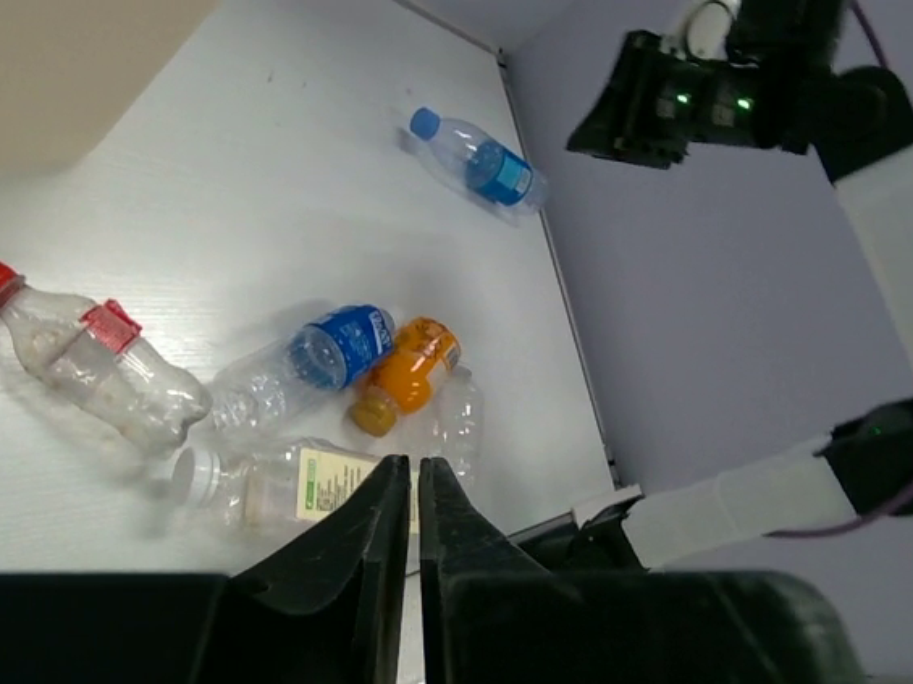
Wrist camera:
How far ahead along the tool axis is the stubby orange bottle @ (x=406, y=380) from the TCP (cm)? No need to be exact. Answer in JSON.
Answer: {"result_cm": 29}
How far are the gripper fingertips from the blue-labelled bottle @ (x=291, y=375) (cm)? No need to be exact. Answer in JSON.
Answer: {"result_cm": 42}
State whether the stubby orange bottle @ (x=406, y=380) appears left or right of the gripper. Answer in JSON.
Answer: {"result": "left"}
